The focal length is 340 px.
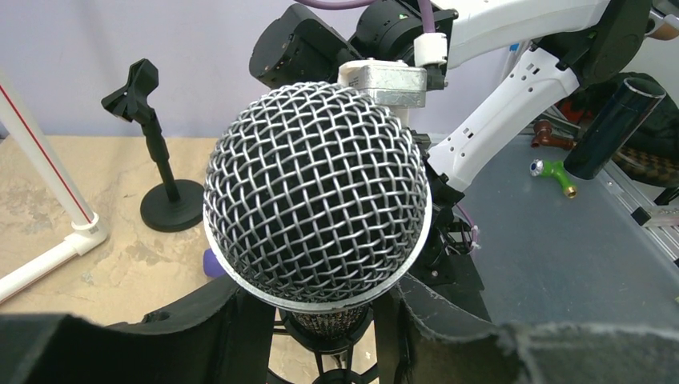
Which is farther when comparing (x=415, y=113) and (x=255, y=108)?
(x=415, y=113)

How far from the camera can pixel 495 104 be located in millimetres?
432

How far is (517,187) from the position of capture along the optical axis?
71.1cm

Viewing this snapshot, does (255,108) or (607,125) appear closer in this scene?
(255,108)

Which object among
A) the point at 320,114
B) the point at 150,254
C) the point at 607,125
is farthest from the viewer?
the point at 607,125

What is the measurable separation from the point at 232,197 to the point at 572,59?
432 millimetres

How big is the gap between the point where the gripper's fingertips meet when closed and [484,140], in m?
0.36

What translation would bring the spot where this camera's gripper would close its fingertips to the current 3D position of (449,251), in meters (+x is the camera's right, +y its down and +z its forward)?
(0.183, 0.071, 0.428)

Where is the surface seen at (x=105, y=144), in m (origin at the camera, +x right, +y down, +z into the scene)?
(-0.472, -0.100, 0.671)

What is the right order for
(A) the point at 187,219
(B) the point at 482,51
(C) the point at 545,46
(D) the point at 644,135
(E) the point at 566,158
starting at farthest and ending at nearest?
(D) the point at 644,135 → (E) the point at 566,158 → (A) the point at 187,219 → (C) the point at 545,46 → (B) the point at 482,51

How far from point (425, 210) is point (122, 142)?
760 mm

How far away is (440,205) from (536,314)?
22.7cm

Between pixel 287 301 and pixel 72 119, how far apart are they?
82.5cm

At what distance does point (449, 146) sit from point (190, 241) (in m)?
0.41

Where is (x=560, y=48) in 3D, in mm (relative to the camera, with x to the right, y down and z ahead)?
(241, -164, 380)

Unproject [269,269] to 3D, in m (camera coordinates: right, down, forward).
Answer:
(-0.017, 0.016, 0.076)

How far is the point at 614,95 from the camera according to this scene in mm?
656

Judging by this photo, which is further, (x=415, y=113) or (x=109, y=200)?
(x=415, y=113)

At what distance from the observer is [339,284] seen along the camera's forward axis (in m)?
0.08

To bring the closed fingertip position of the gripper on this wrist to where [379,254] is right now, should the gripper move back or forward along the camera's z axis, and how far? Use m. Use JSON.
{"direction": "back", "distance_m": 0.072}

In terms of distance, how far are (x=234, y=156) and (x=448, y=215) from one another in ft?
1.51

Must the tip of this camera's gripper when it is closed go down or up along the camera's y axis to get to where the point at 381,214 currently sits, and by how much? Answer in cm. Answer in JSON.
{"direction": "up", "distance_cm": 2.0}

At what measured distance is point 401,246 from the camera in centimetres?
8.0

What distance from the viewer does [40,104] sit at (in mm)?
657

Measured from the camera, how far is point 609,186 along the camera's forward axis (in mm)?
750

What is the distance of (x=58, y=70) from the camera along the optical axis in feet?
2.02

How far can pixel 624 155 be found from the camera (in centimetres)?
108.3
